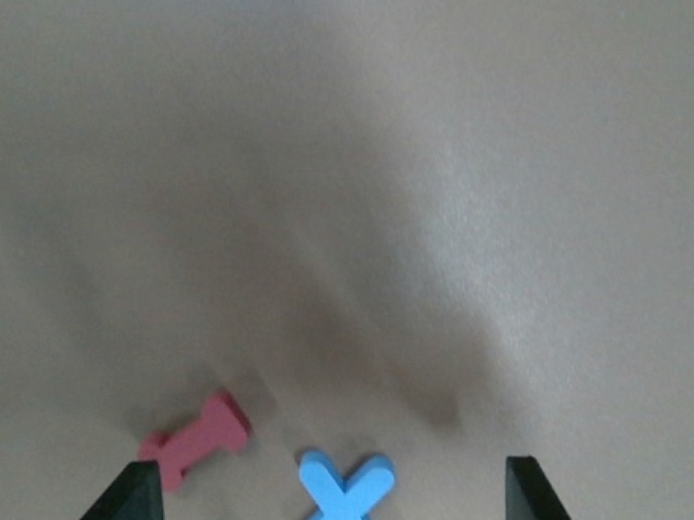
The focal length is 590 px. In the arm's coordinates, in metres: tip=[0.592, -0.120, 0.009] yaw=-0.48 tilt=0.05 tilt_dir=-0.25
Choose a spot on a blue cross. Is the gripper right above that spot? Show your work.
Blue cross: pixel (340, 505)
Spot straight below the gripper: (335, 446)
Gap right in the image ≈ 0.001 m
Gap up in the image ≈ -0.015 m
Image right, in the arm's axes = (cos(yaw), sin(yaw)) = (cos(-0.48), sin(-0.48)) = (0.887, -0.462)
Image up, in the arm's axes = (-sin(yaw), cos(yaw)) = (0.462, 0.887)
Move = gap right · image right + gap up · image up = 0.001 · (0.887, -0.462) + (-0.015) · (0.462, 0.887) = (-0.006, -0.014) m
Goal = tip + move = (0.592, -0.120) + (-0.006, -0.014) = (0.586, -0.134) m
Length of the move = √((-0.006)² + (-0.014)²) = 0.015 m
Lined up (within 0.02 m)? 0.015 < 0.02, so yes
